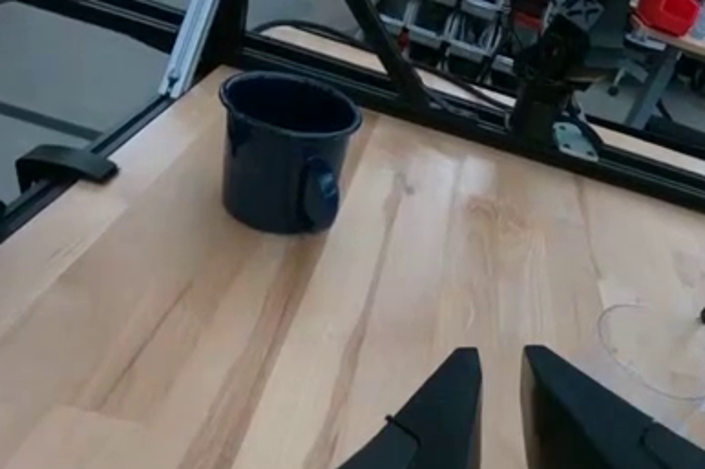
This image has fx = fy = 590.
From one end to the other, the dark mug at pixel (x=294, y=208) is roughly 12.4 cm.
The width across the dark mug at pixel (x=294, y=208) works out to 8.5 cm.
